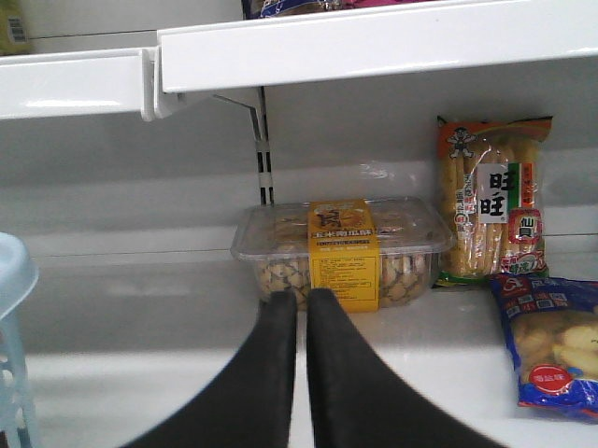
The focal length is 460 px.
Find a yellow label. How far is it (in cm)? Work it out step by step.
Pixel: (341, 246)
Endpoints: (309, 258), (379, 254)
Span in the image = sqrt((379 - 309)**2 + (258 - 254)**2) = 70 px
True span ~ 7.2 cm
Depth = focal length * true span / span in the image = 460 * 7.2 / 70 = 47.3 cm
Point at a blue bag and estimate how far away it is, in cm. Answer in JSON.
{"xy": [556, 341], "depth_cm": 40.3}
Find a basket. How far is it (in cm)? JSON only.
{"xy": [10, 281], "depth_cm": 23.1}
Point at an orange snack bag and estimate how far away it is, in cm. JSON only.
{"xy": [491, 196], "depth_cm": 54.2}
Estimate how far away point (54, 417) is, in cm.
41.0
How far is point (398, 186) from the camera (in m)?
0.610
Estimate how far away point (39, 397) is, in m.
0.436
